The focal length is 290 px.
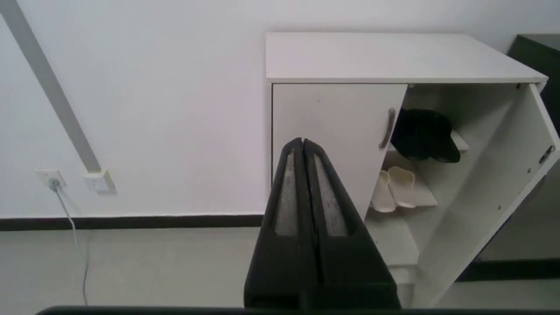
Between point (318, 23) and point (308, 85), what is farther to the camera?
point (318, 23)

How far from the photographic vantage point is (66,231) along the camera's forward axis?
1.226 meters

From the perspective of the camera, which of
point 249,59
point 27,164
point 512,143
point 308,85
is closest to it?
point 308,85

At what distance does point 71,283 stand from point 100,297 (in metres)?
0.141

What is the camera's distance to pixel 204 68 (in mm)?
814

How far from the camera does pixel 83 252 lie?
1160mm

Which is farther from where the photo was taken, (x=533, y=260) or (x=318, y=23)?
(x=533, y=260)

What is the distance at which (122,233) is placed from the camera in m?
1.221

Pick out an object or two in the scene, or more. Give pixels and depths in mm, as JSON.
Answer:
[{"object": "cabinet", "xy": [395, 57], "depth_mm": 616}, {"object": "black slippers", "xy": [423, 136], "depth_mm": 761}]

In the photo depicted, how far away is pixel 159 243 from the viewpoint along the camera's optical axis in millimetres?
1191

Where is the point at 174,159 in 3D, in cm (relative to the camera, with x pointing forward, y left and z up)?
(101.8, 36.9, 0.5)

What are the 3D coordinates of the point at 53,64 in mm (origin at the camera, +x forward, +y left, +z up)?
(786, 619, 267)

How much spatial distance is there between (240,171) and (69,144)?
1.892 feet

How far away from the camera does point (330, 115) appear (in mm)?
573

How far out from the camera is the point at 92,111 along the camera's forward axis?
2.894 ft

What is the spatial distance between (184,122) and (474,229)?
92.3cm

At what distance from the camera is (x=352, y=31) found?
0.766 meters

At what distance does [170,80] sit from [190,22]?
0.180 m
